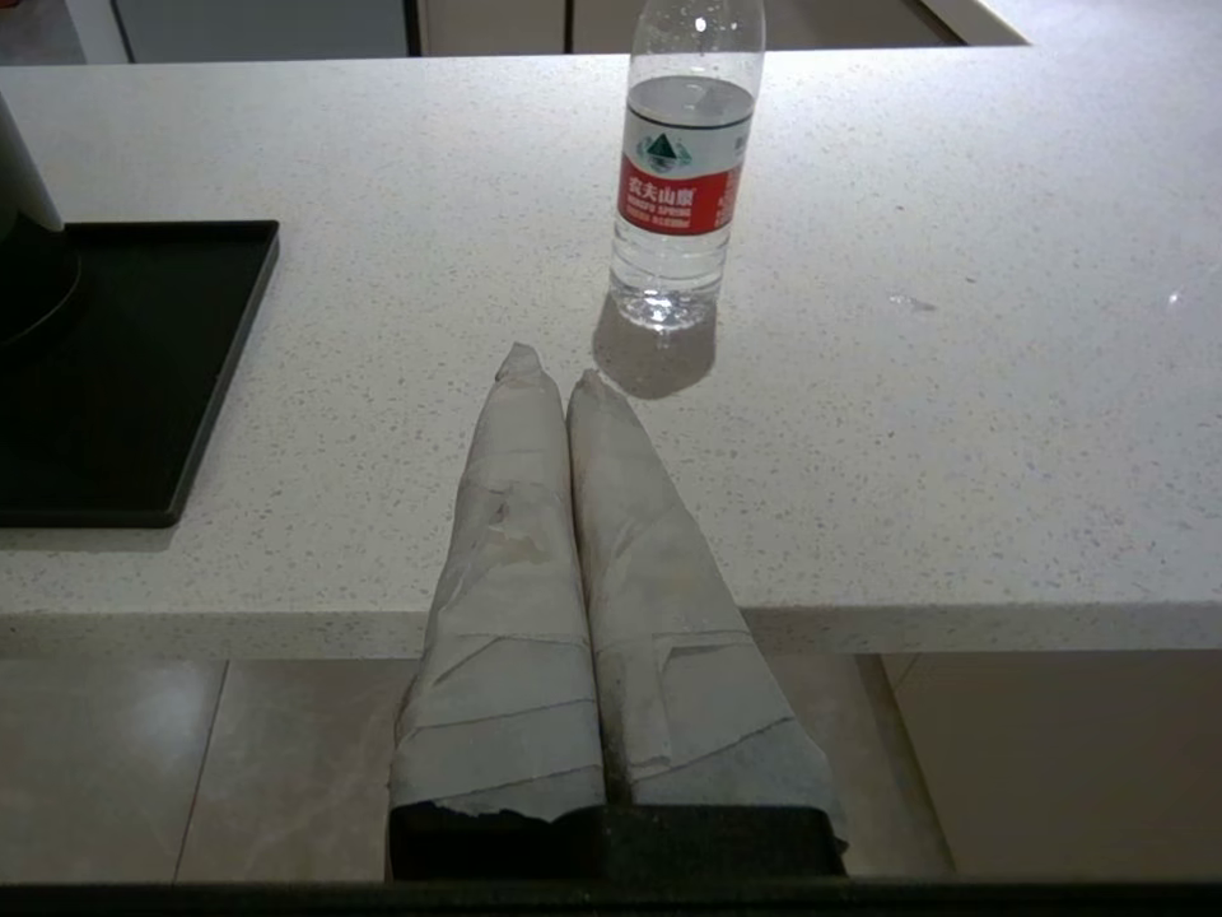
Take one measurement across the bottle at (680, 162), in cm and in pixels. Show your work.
True size ≈ 5.8 cm
Endpoints: (622, 156), (741, 169)
Size in pixels = √((741 - 622)² + (169 - 156)²) = 120 px
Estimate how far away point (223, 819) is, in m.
1.08
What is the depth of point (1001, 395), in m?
0.42
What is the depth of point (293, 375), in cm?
43.8
